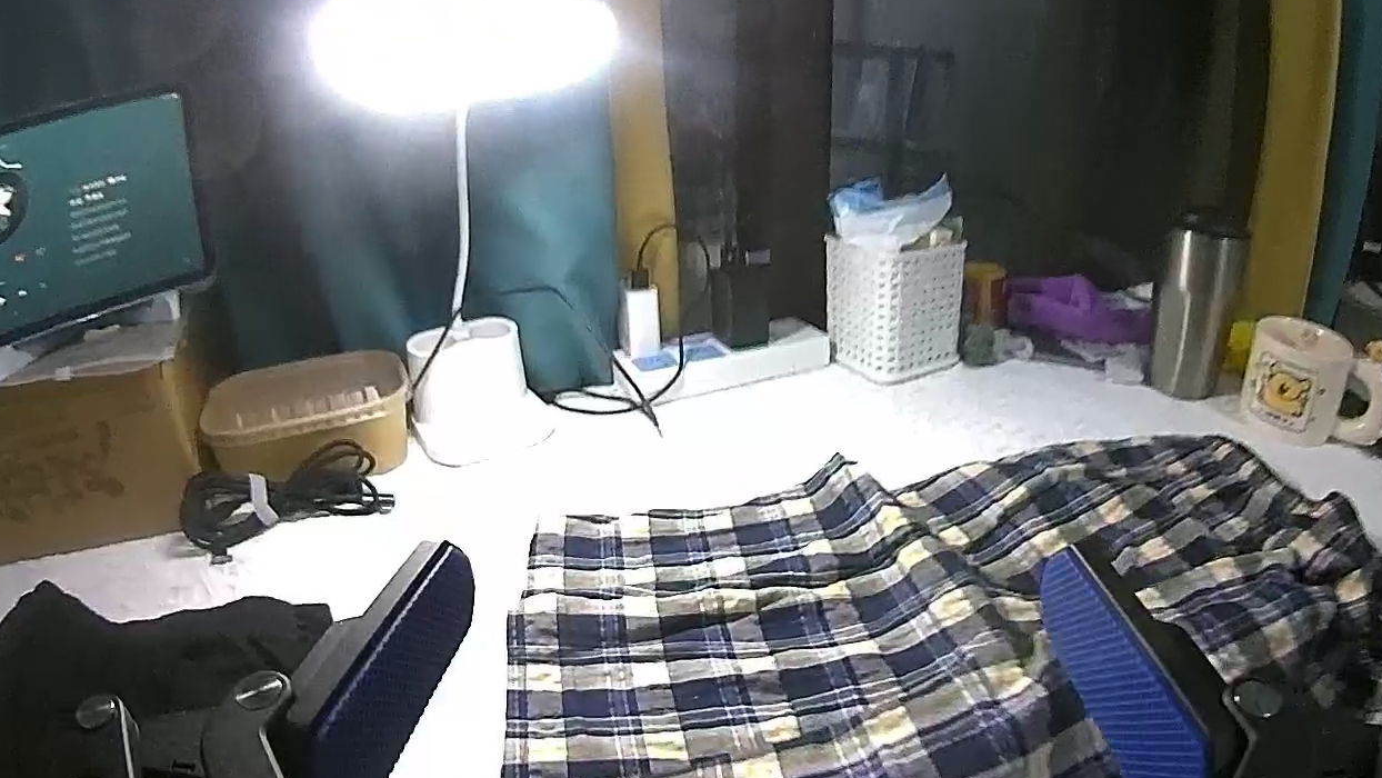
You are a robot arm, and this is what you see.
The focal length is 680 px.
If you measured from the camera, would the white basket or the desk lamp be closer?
The desk lamp.
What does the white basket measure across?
Approx. 0.119 meters.
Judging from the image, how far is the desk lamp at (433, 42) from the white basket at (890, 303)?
Approx. 0.395 meters.
